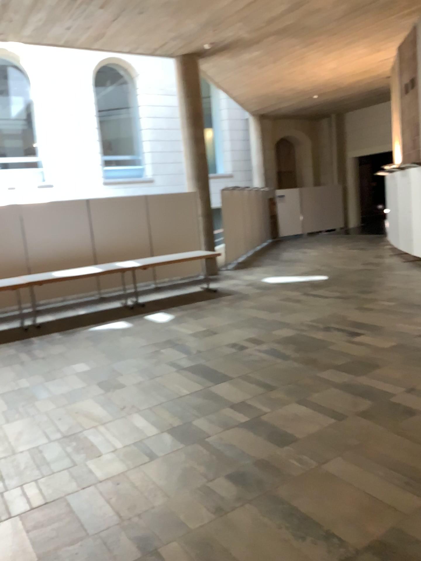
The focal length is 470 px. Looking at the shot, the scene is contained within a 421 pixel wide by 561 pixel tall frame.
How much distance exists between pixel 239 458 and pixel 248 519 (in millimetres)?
576

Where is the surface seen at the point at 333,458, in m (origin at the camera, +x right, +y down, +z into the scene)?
(0.74, 1.10, 2.83)

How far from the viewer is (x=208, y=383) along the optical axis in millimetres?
4238

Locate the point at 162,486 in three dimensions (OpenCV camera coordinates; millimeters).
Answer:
(-271, 1216, 2699)

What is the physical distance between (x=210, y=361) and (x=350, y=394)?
1586mm

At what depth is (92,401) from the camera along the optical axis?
13.3 ft

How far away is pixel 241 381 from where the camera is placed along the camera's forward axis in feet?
13.8

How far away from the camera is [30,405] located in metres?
4.08

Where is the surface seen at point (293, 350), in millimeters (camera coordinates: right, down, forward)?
(876, 793, 4895)

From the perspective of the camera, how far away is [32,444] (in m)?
3.38

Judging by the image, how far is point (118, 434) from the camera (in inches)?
134

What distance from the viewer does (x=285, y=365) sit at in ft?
14.7

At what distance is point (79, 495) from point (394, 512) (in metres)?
1.71

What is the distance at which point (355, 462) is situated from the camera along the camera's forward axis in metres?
2.76

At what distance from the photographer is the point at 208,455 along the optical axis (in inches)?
117

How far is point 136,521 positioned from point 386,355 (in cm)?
295
